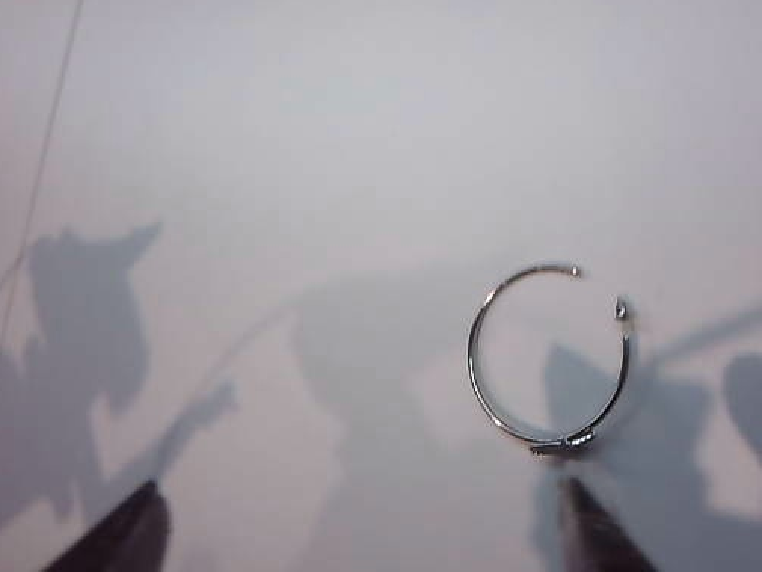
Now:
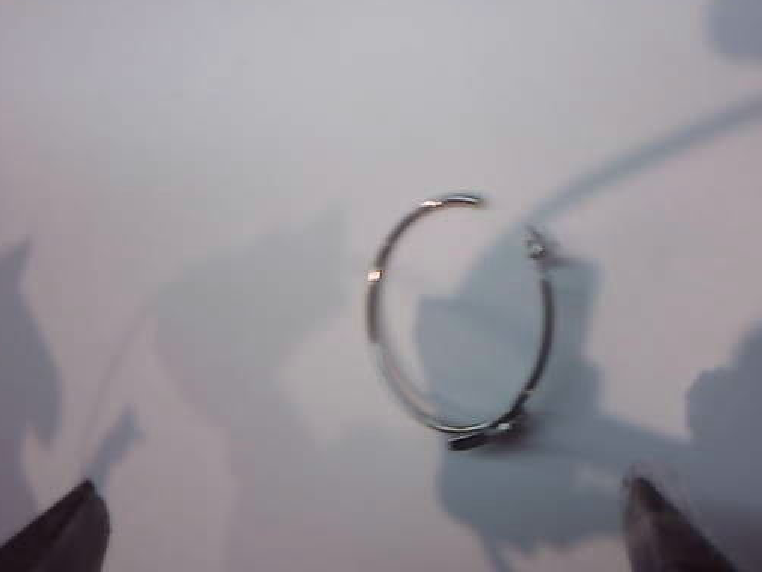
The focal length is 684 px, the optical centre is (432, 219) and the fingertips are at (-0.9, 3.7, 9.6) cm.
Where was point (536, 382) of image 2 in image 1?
[606, 414]
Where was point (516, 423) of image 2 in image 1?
[585, 442]
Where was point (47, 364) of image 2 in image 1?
[143, 339]
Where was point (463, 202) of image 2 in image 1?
[566, 270]
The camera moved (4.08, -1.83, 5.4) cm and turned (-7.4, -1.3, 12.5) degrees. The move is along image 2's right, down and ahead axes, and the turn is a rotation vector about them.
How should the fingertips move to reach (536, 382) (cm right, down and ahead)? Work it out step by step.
Same point in image 1: (606, 414)
Lens distortion: small
Corrected for the turn = (606, 414) rotated by (7.4, 1.3, -12.5) degrees = (646, 280)
Shift in x = 646 - 536 = 110 px
Pixels from centre = 646 - 432 = 214 px
Depth = (focal length · move right - pixels from centre · move ahead) / shift = (684 · 4.08 - 214 · 5.4) / 110 = (2790.72 - 1155.6) / 110 = 1635.12 / 110 = 14.9 cm
Right of the camera = (x - centre x) · depth / focal length = (536 - 432) · 14.9 / 684 = 2.3 cm
Down from the camera = (y - centre y) · depth / focal length = (382 - 219) · 14.9 / 684 = 3.6 cm
Offset = (right, down, depth) - fingertips = (2.3, 3.6, 14.9) - (-0.9, 3.7, 9.6) = (3.2, -0.1, 5.3) cm
Between the fingers? no
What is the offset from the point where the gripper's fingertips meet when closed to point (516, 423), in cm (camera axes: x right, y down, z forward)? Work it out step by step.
Same point in image 1: (585, 442)
Lens distortion: small
Corrected for the turn = (585, 442) rotated by (7.4, 1.3, -12.5) degrees = (631, 311)
Shift in x = 631 - 516 = 115 px
Pixels from centre = 631 - 432 = 199 px
Depth = (focal length · move right - pixels from centre · move ahead) / shift = (684 · 4.08 - 199 · 5.4) / 115 = (2790.72 - 1074.6) / 115 = 1716.12 / 115 = 14.9 cm
Right of the camera = (x - centre x) · depth / focal length = (516 - 432) · 14.9 / 684 = 1.8 cm
Down from the camera = (y - centre y) · depth / focal length = (423 - 219) · 14.9 / 684 = 4.4 cm
Offset = (right, down, depth) - fingertips = (1.8, 4.4, 14.9) - (-0.9, 3.7, 9.6) = (2.7, 0.7, 5.3) cm
Between the fingers? no
